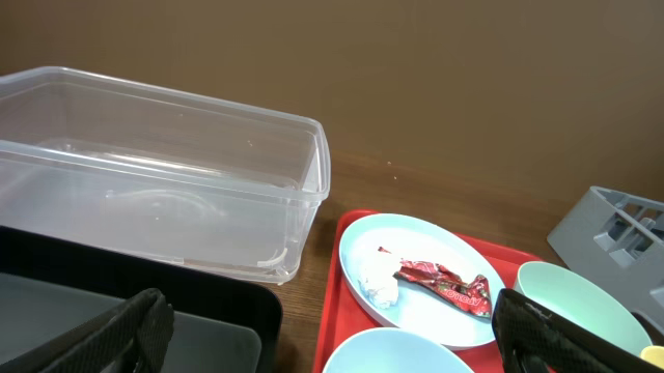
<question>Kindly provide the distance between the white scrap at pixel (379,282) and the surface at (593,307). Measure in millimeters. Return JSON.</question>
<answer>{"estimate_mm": 238}</answer>
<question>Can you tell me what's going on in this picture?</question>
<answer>A gripper reaches over a brown wooden surface holding a clear plastic bin, a black tray, a grey rack-like object, and a red tray with pale dishes, one of which has a crumpled red wrapper and a white scrap on it.</answer>
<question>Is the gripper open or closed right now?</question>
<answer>It looks open, with its two dark fingers wide apart.</answer>
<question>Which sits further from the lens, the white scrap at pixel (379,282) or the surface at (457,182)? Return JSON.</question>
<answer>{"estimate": "surface at (457,182)"}</answer>
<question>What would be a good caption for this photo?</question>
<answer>Dishes, a red tray and storage containers on a wooden table.</answer>
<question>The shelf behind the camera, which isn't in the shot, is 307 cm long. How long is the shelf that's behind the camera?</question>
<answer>307 cm</answer>
